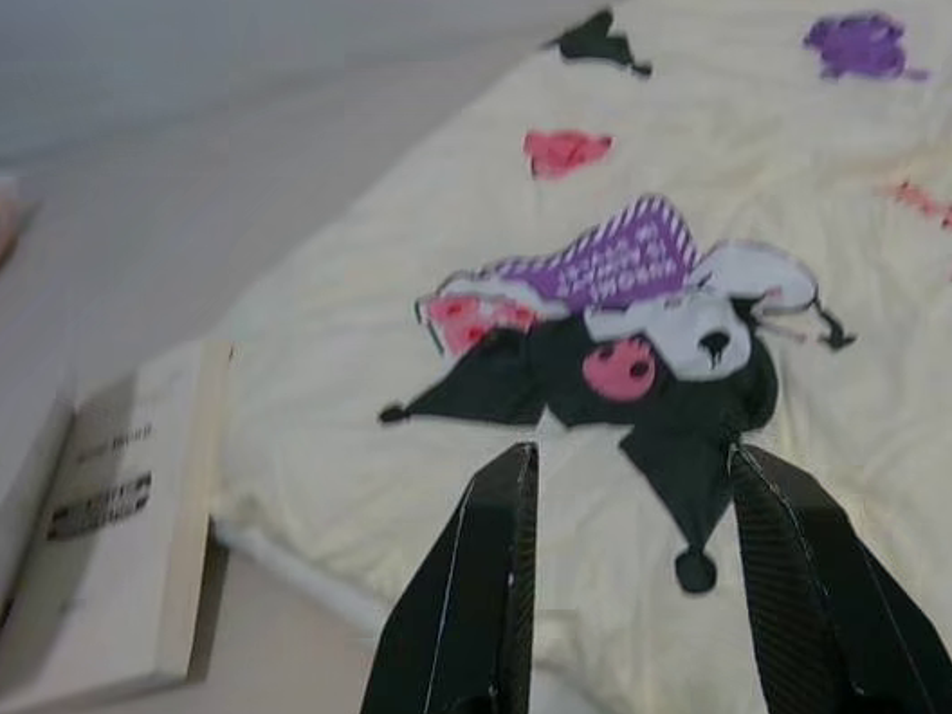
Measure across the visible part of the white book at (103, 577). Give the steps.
True span ≈ 18.3 cm
Edge pixels: (87, 699), (131, 375)
Span in pixels = √((131 − 87)² + (699 − 375)²) = 327 px
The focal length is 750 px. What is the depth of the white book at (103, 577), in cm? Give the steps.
Depth = focal length × true span ÷ span in pixels = 750 × 18.3 ÷ 327 = 42.0 cm
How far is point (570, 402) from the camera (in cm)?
38.7
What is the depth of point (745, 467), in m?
0.107
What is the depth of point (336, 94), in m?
0.861
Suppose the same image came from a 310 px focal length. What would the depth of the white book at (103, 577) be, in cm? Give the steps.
Depth = focal length × true span ÷ span in pixels = 310 × 18.3 ÷ 327 = 17.3 cm
